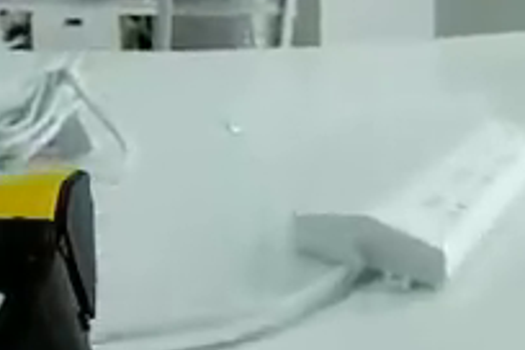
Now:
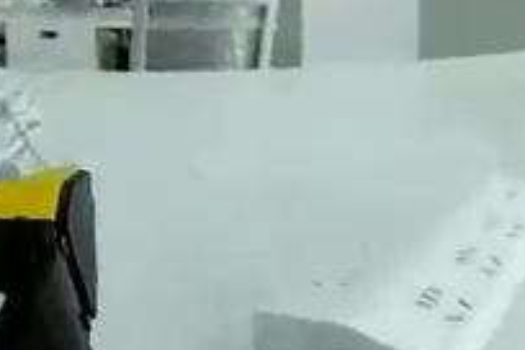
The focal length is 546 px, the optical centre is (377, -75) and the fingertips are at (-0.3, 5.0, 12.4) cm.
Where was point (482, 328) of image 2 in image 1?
[477, 223]
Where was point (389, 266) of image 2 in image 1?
[400, 179]
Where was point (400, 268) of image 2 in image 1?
[409, 181]
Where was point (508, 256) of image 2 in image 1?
[501, 176]
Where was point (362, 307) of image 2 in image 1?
[377, 205]
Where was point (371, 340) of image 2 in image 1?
[386, 226]
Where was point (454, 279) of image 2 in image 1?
[454, 189]
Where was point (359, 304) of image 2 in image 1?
[374, 203]
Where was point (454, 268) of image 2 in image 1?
[454, 182]
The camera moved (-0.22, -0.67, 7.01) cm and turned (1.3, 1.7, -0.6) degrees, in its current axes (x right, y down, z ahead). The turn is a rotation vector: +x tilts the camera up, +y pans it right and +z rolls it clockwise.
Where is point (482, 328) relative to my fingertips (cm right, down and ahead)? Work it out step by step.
In image 1: (477, 223)
Lens distortion: too large to triangulate
Depth: about 18.8 cm
Right of the camera: about 4.6 cm
Down from the camera: about 17.6 cm
From the fingertips = (right, down, depth) - fingertips = (4.6, 17.6, 18.8) - (-0.3, 5.0, 12.4) = (4.9, 12.6, 6.4) cm
If I closed now, would that point be between the fingertips? no
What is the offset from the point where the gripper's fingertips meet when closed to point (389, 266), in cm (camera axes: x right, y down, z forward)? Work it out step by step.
In image 1: (400, 179)
Lens distortion: too large to triangulate
Depth: about 23.2 cm
Right of the camera: about 0.6 cm
Down from the camera: about 16.8 cm
From the fingertips = (right, down, depth) - fingertips = (0.6, 16.8, 23.2) - (-0.3, 5.0, 12.4) = (0.9, 11.8, 10.8) cm
If I closed now, would that point be between the fingertips? no
